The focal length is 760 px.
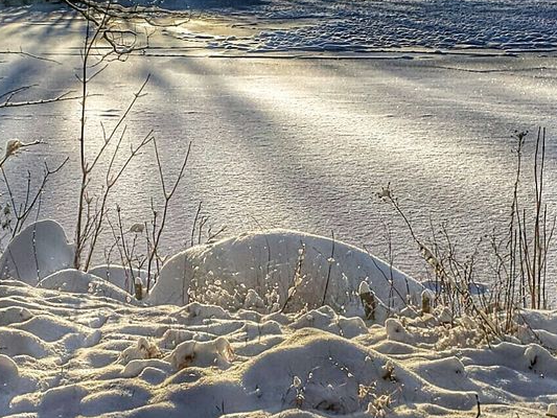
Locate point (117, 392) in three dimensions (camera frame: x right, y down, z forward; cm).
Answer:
(-64, 72, 299)

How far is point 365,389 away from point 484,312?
4.71 ft

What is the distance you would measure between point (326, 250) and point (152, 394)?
2.38 metres

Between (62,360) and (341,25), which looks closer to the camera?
(62,360)

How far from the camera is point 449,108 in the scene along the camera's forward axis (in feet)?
41.2

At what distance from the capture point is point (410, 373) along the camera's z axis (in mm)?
3151

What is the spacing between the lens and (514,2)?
98.4 feet

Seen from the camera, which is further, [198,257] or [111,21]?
[111,21]

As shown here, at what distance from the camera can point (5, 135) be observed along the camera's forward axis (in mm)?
10859

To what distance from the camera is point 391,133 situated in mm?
10950

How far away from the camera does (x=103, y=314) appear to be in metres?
4.09

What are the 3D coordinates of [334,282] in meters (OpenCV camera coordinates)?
(0.36, 0.47, 5.00)

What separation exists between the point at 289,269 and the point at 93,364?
192 centimetres

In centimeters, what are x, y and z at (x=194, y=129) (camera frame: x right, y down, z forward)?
(-127, -121, 1131)

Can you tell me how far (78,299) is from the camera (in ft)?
14.4

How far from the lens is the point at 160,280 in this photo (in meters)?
4.96

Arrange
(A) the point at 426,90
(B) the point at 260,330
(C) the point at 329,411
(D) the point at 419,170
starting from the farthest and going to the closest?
(A) the point at 426,90 → (D) the point at 419,170 → (B) the point at 260,330 → (C) the point at 329,411

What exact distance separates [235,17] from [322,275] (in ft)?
84.3

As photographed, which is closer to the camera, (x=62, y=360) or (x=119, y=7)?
(x=62, y=360)

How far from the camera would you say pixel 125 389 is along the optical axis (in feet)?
9.91

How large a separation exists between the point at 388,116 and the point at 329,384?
31.0ft

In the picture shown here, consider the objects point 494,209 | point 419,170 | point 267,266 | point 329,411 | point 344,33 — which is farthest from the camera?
point 344,33

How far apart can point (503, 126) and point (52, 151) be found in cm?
636
